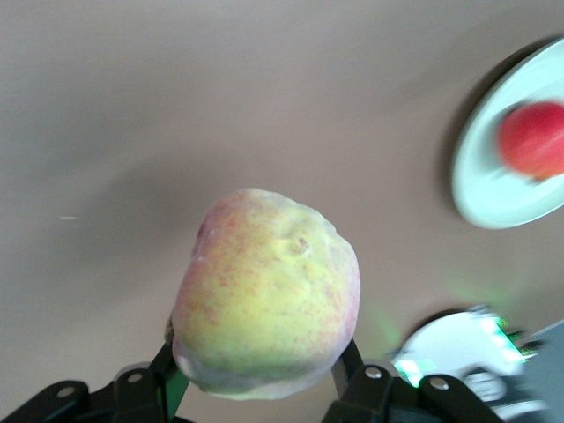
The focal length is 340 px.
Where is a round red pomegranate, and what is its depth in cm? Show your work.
Position in the image: (531, 131)
Endpoints: (530, 103), (530, 176)
Span in pixels = 176 − 103 = 73 px
Physical span ≈ 7.3 cm
Depth = focal length × physical span ÷ span in pixels = 340 × 7.3 ÷ 73 = 34.0 cm
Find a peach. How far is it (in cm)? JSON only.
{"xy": [265, 312], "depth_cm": 10.1}
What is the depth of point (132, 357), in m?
0.441
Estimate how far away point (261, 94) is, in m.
0.296
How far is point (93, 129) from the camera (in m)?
0.279
